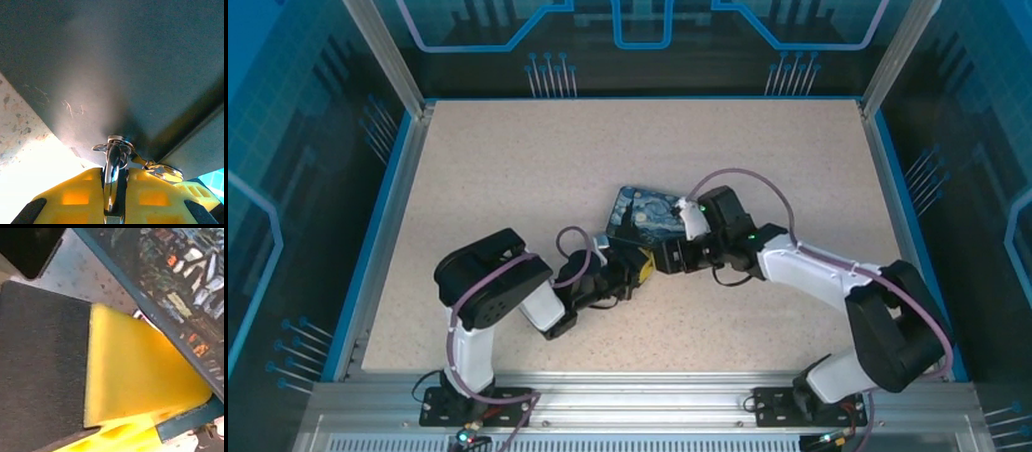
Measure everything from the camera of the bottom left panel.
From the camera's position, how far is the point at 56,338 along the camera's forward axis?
121 mm

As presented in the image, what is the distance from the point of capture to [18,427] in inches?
4.51

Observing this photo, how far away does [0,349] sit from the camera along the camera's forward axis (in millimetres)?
126

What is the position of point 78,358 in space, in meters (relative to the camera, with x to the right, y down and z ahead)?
(-0.009, 0.005, 0.116)

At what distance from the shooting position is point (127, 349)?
0.384ft

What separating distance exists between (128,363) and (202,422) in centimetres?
3.2

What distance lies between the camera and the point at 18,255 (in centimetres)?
17.3

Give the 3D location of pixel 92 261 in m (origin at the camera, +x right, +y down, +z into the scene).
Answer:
(-0.010, -0.042, 0.227)

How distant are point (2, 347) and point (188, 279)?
58 mm

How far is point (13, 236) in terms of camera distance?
0.167 meters

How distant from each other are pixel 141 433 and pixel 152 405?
0.023 metres

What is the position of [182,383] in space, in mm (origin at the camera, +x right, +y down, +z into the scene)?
(20, 12, 120)

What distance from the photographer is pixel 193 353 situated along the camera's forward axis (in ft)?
0.332

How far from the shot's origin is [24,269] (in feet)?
0.585

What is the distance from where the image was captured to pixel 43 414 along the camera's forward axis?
11.3 cm

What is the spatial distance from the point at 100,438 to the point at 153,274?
4.8cm
